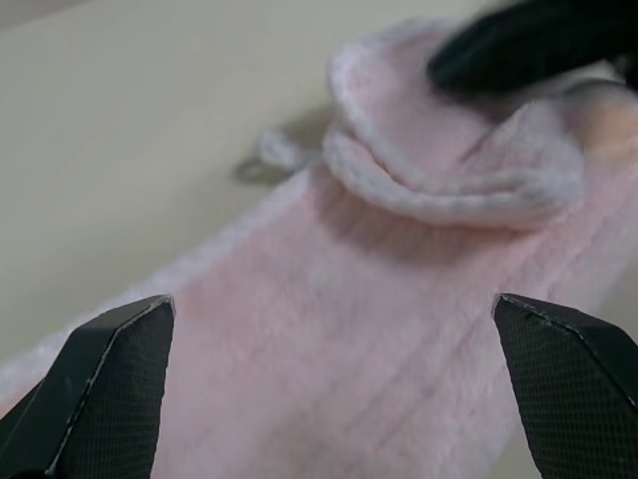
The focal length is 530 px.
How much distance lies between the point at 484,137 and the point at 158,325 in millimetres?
159

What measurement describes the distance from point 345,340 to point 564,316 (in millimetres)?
87

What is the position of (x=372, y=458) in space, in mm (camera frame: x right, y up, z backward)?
(14, -58, -137)

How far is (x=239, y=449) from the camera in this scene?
139 mm

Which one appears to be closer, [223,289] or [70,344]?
[70,344]

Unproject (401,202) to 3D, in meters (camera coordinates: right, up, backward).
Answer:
(0.028, 0.013, -0.183)

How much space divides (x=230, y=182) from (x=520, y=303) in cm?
15.4

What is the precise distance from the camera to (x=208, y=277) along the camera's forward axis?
7.04 inches

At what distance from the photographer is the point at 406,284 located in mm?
176

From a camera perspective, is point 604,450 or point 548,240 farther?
point 548,240

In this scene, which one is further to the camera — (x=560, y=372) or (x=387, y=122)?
(x=387, y=122)

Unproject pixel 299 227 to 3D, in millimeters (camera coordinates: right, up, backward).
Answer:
(-7, 4, -191)

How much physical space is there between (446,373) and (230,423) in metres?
0.07

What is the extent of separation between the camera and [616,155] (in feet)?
0.68

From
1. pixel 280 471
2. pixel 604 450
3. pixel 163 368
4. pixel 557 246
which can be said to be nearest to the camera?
pixel 604 450

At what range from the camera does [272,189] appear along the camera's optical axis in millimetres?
221

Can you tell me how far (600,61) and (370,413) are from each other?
0.548 ft

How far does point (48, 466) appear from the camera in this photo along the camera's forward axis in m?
0.05

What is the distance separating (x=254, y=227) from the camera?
0.628ft

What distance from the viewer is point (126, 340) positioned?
7.6cm

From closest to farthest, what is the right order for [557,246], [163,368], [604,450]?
[604,450]
[163,368]
[557,246]

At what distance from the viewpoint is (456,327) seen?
166mm
